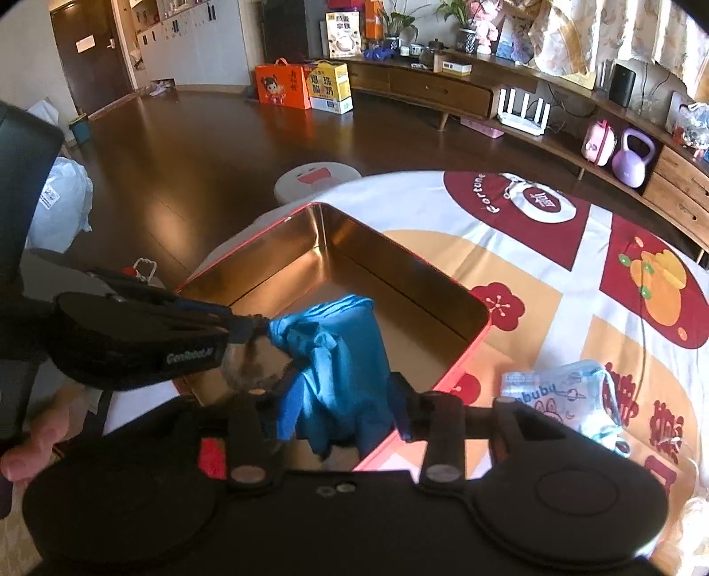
Q1. Give the pixel coordinates of the printed plastic pack.
A1. (x=563, y=399)

Q2. Is pixel (x=369, y=457) further away from the camera than pixel (x=231, y=145)?
A2. No.

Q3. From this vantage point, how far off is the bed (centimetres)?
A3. Not in view.

Q4. Of the two, pixel (x=104, y=305) and pixel (x=220, y=484), which is closest to the camera?
A4. pixel (x=220, y=484)

